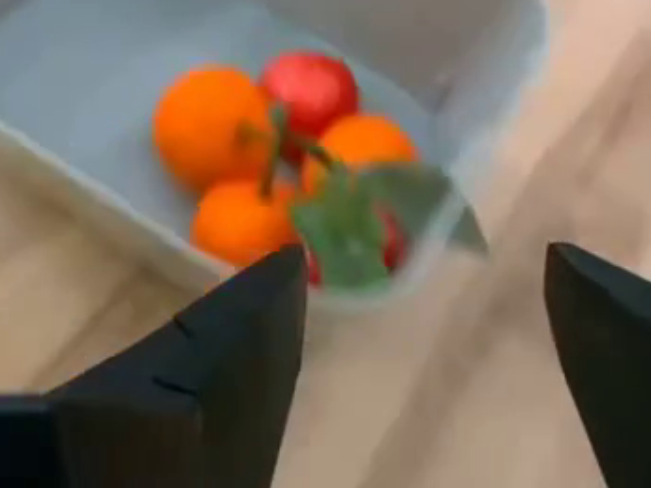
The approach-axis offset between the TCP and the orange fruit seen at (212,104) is 10 cm.
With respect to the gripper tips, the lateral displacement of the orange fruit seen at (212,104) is 6 cm left.
